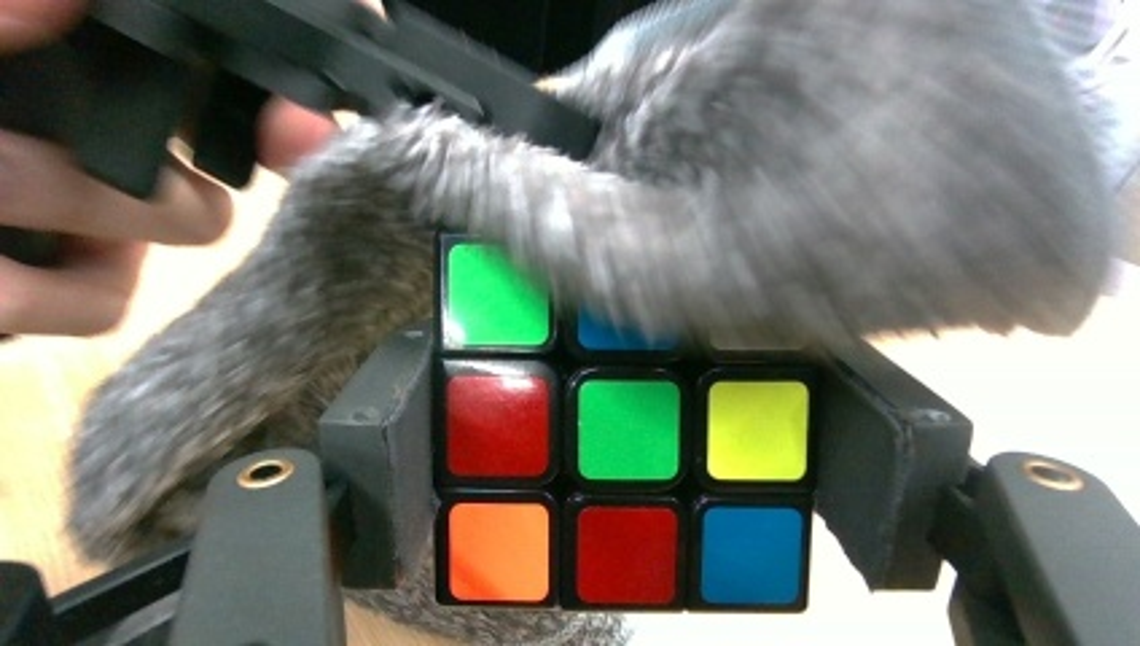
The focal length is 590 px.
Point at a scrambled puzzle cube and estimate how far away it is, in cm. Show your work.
Pixel: (625, 467)
Endpoints: (437, 419), (813, 431)
Size in pixels = sqrt((813 - 437)^2 + (431 - 419)^2) = 376 px
True size: about 5.5 cm
Distance from the camera = focal length * true size / size in pixels = 590 * 5.5 / 376 = 8.6 cm
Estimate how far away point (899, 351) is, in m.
0.325
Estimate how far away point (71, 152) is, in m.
0.114
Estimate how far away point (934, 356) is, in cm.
32.7
